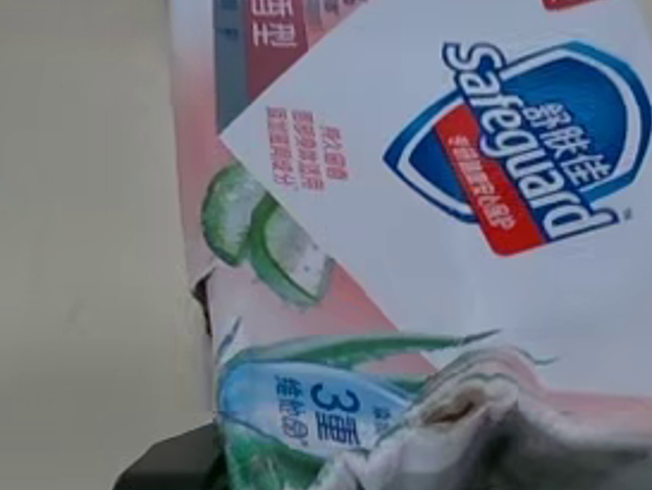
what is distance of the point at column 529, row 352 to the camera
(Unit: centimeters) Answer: 7.8cm.
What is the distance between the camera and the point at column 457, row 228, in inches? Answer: 3.7in.
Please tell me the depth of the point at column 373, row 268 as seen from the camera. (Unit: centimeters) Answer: 9.0cm.
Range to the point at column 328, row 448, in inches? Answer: 2.9in.
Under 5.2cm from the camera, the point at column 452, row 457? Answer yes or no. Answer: No.
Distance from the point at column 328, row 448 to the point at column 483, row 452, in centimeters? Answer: 1.2cm.
